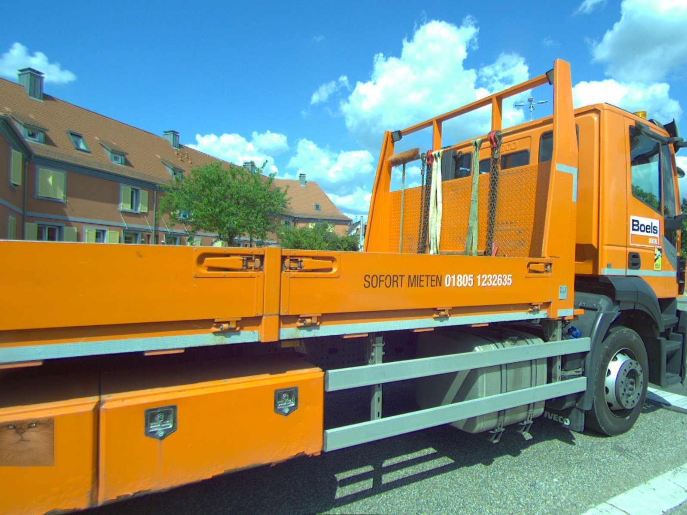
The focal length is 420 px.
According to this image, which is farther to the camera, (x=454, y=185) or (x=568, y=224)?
(x=454, y=185)

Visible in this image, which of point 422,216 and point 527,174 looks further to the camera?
point 422,216

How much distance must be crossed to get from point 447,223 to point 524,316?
157cm

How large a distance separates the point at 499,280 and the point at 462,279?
32 cm

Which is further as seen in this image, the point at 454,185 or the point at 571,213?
the point at 454,185

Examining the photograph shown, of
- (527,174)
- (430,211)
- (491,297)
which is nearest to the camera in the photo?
(491,297)

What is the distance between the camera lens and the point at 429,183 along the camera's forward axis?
4490 mm

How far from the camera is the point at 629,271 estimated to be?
12.7 feet

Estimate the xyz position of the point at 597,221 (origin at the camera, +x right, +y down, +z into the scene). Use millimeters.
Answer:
(2189, -299, 3604)

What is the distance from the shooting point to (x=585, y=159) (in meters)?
3.68

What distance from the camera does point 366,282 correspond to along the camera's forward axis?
87.6 inches

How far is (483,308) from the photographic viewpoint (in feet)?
8.81

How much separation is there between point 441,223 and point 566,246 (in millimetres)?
1192

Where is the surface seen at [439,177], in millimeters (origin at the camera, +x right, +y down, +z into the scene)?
(1042, -824, 4531)

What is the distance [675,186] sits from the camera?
4264mm

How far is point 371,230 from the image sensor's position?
5.23 meters

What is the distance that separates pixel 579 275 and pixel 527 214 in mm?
960

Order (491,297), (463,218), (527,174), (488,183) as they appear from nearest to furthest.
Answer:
(491,297)
(527,174)
(488,183)
(463,218)

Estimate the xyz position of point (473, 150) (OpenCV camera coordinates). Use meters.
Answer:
(1.25, -0.98, 4.03)

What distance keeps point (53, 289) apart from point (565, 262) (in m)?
3.86

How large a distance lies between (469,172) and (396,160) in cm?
86

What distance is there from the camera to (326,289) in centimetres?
207

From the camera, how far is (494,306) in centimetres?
277
